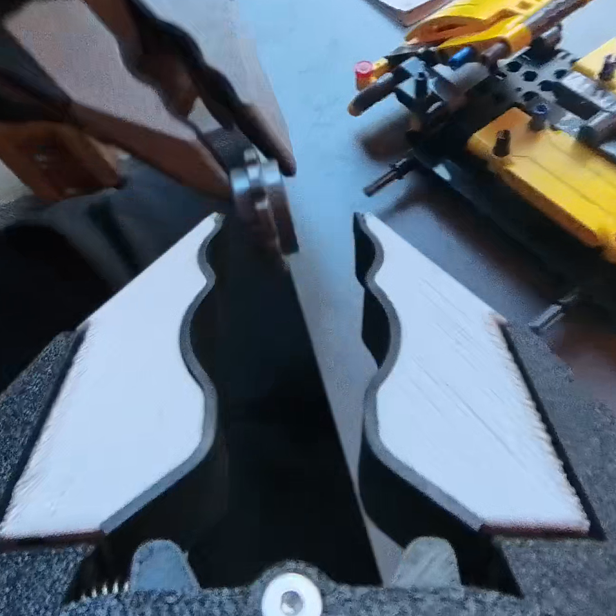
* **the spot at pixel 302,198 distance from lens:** 22.2 centimetres
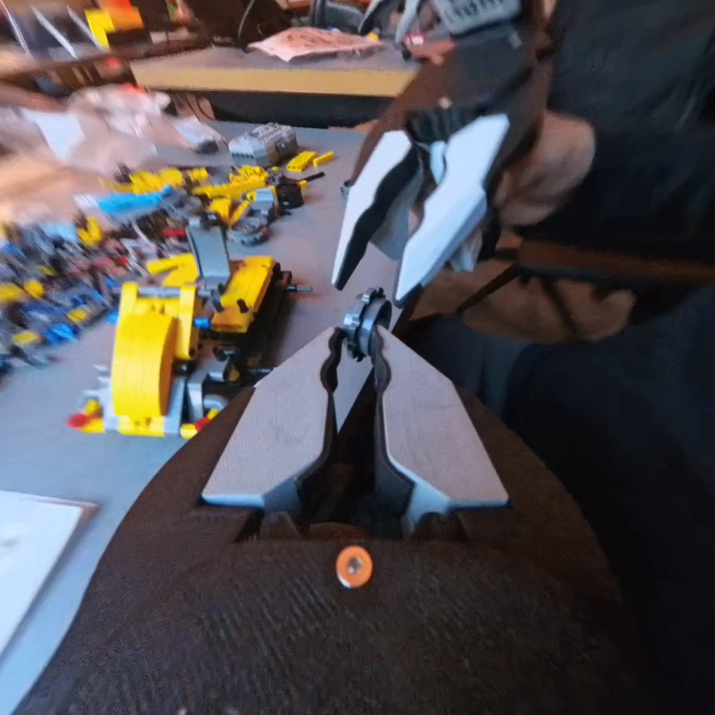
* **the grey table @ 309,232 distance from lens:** 31.7 centimetres
